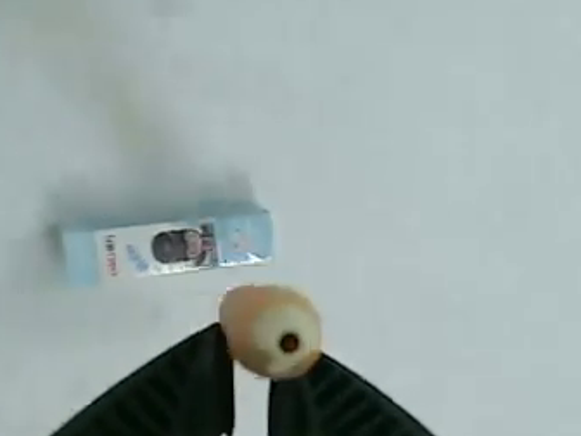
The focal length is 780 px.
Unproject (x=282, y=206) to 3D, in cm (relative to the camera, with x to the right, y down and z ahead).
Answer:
(-0.3, -0.4, 25.3)

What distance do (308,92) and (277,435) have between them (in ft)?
0.47

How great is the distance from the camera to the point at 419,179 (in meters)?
0.26

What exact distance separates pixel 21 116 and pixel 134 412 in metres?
0.15

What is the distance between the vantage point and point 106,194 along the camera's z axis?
0.24 meters

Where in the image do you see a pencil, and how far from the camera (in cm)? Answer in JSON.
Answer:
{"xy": [270, 327], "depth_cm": 12.6}

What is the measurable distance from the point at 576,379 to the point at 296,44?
157 mm

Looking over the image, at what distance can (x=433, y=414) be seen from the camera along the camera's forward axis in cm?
27.1

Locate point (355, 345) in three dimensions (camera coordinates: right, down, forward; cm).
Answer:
(2.2, 4.3, 26.3)

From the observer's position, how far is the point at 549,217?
27.2 centimetres

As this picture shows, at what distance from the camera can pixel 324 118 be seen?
0.823ft

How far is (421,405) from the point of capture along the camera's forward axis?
0.886ft

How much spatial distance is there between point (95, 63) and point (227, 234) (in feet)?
0.21

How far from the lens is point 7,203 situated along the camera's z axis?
0.24 m

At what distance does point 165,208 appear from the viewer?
24.8cm
